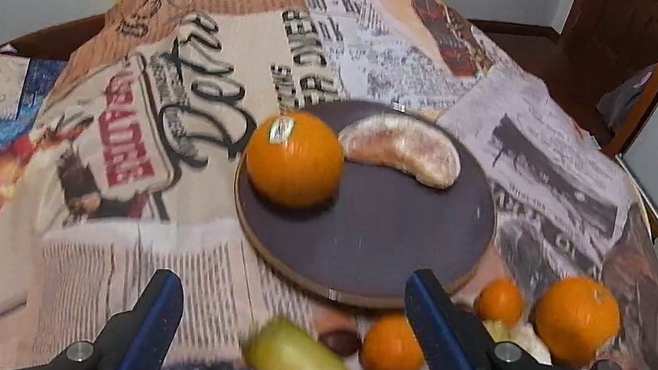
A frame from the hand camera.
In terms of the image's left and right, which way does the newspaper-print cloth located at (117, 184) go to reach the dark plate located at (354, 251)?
Right

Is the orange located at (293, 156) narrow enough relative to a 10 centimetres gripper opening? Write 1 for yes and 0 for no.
1

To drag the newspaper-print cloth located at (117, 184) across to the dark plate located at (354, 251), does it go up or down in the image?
Down

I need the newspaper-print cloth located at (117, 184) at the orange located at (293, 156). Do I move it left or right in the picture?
Right

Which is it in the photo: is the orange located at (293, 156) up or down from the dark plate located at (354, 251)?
Up

